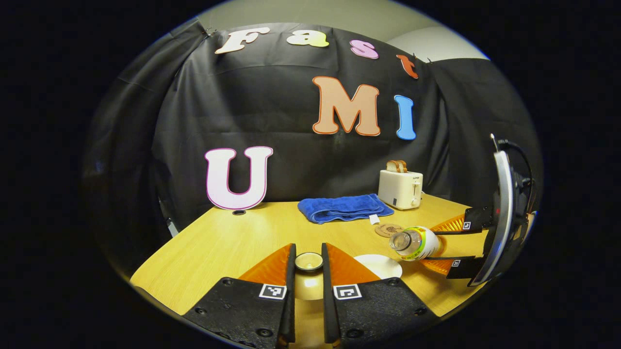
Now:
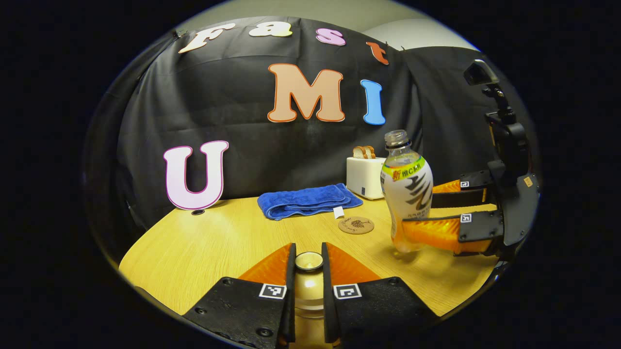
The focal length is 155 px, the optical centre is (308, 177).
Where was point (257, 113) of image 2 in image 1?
[301, 123]
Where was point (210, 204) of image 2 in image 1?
[252, 205]
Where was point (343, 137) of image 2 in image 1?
[378, 150]
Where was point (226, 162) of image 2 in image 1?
[269, 167]
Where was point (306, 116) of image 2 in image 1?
[347, 130]
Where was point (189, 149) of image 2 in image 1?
[233, 152]
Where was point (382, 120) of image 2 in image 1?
[413, 135]
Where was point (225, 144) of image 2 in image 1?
[269, 150]
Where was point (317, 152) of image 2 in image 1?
[354, 164]
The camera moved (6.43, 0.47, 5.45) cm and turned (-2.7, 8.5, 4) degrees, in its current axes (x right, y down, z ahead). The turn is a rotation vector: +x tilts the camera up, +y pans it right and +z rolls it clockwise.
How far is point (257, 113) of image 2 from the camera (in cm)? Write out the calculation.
Same point in image 1: (301, 123)
Lens distortion: too large to triangulate
Depth: about 55.8 cm
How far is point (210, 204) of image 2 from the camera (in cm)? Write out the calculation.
Same point in image 1: (252, 205)
Lens distortion: too large to triangulate
Depth: about 48.0 cm
